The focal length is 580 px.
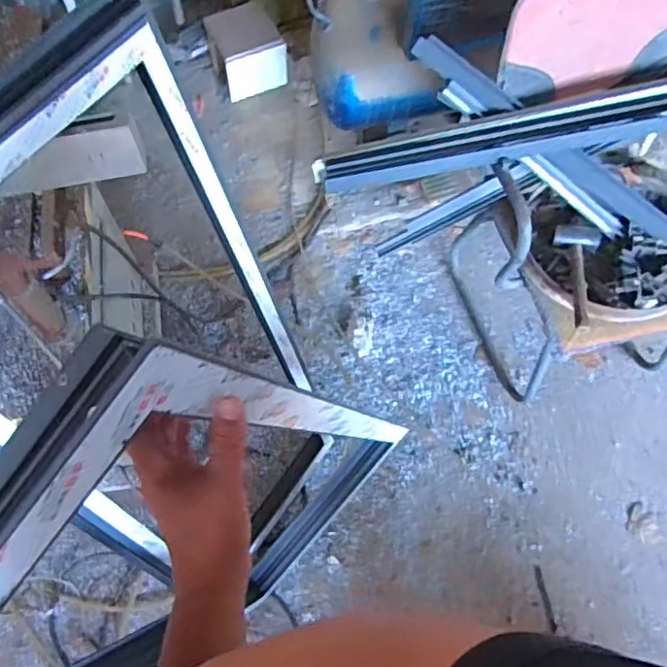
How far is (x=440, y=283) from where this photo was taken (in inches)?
76.51

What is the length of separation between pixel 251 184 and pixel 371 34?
0.605 meters

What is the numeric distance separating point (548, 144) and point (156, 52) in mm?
967

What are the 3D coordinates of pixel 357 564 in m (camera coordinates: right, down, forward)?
(0.060, 0.612, 1.500)

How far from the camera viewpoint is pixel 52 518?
0.324 metres

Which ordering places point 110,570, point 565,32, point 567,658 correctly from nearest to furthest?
point 567,658
point 565,32
point 110,570

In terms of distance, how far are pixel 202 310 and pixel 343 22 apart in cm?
94.0

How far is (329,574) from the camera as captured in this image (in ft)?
4.863

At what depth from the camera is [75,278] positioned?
1.172 metres

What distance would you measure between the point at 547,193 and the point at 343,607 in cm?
115.9

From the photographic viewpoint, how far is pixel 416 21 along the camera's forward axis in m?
1.598

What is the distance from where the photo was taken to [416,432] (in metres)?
1.689

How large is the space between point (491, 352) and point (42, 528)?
1.642 m

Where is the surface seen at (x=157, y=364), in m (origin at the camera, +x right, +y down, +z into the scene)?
(-0.099, 0.018, 0.313)

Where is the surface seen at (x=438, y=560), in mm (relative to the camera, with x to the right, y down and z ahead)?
(271, 602, 1528)

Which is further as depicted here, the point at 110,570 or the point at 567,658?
the point at 110,570

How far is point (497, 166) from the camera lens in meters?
1.310

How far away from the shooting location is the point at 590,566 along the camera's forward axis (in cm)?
154.4

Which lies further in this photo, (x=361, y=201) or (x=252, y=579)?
(x=361, y=201)

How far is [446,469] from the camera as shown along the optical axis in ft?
5.403

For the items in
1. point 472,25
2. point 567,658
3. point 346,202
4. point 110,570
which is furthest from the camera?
point 346,202

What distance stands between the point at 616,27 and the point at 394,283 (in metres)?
0.854

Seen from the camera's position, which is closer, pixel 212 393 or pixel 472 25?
pixel 212 393
